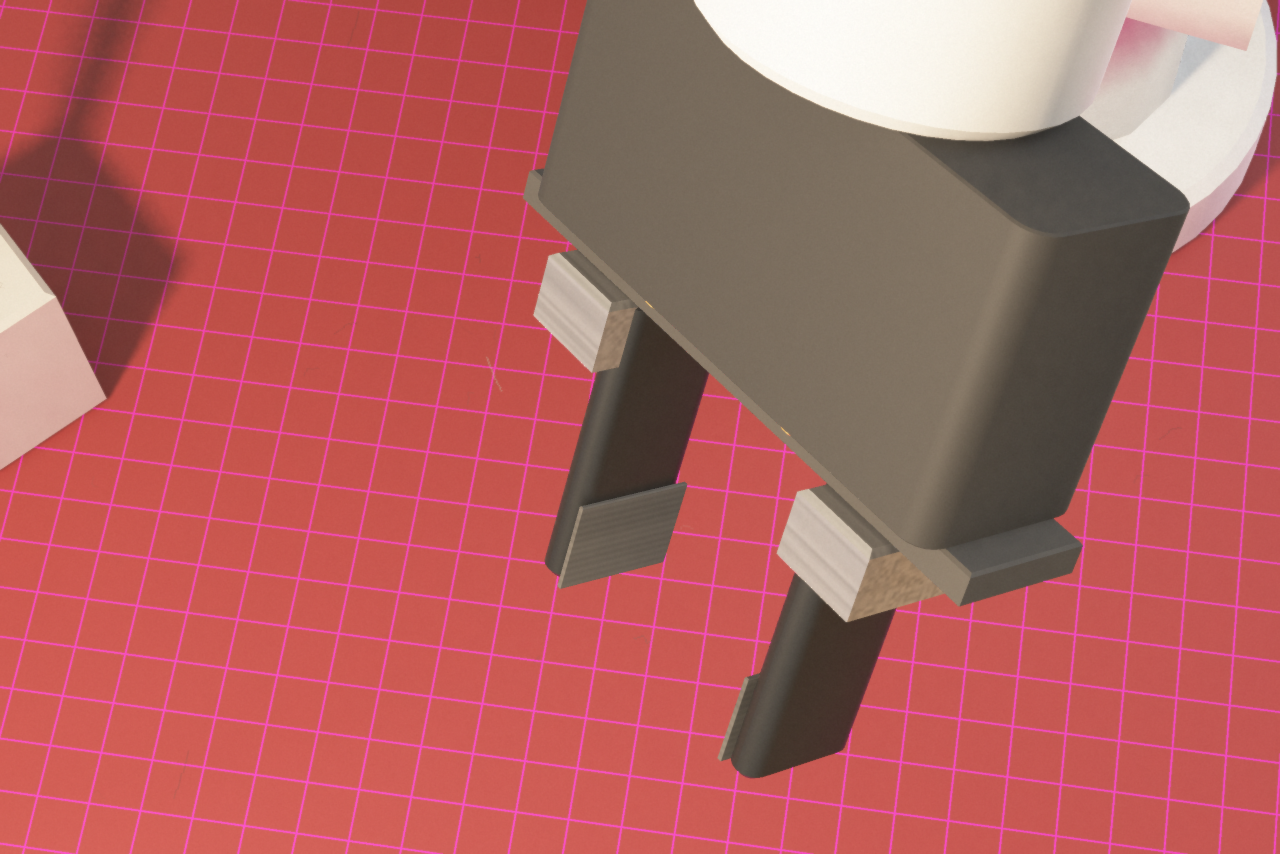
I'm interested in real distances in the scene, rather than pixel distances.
As the crow flies, point column 1232, row 110 to point column 718, row 851 is 27.0 centimetres.
The camera is separated from point column 1243, row 107 by 82.0 centimetres.
The image puts point column 687, row 51 at a depth of 39.3 centimetres.
From the lens, point column 1203, row 201 is about 81.5 centimetres away.
